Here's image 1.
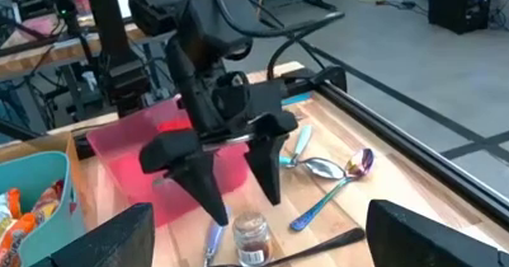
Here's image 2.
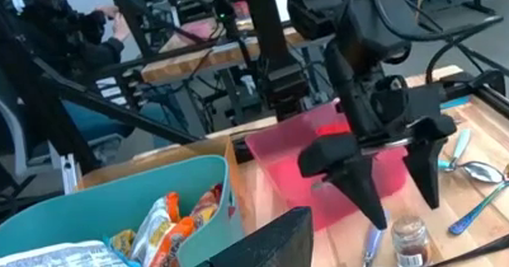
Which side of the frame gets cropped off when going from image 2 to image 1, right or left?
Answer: Left
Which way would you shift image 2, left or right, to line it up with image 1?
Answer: Left
